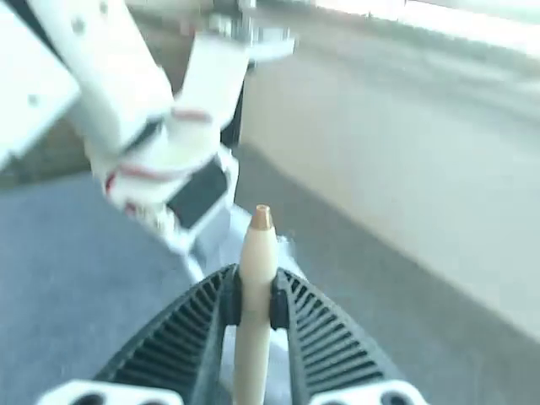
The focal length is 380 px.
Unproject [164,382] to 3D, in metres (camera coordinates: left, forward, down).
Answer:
(0.024, 0.080, 0.038)

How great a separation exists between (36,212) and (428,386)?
0.549 metres

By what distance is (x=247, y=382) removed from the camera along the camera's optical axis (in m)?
0.134

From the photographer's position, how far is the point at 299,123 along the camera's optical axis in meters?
0.697

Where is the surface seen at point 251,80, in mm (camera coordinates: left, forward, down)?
(60, 774, -248)

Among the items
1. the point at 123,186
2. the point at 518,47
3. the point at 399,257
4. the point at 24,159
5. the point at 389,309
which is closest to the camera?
the point at 123,186

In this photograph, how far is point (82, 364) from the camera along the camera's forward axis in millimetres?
360

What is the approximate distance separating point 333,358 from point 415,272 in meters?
0.490

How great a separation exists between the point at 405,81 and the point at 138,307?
1.450 feet

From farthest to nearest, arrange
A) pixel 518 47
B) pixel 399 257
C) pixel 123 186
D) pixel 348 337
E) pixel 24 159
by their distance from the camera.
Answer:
pixel 24 159, pixel 399 257, pixel 518 47, pixel 123 186, pixel 348 337

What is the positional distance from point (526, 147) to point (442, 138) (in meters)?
0.098

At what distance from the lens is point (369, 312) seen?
46.1 cm

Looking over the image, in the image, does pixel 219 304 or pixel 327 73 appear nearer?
pixel 219 304

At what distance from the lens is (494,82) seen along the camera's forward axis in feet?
1.387

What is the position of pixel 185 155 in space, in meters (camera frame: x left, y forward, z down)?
(0.042, 0.170, -0.021)

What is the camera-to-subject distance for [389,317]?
460 millimetres

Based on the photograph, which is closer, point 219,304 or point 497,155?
point 219,304

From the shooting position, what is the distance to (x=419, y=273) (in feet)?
1.766

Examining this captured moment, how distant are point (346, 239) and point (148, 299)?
299 millimetres

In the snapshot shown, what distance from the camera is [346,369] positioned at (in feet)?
0.276

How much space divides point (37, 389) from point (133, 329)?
0.095m

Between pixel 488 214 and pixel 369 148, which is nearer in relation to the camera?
pixel 488 214

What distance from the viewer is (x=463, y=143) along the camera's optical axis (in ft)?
1.580
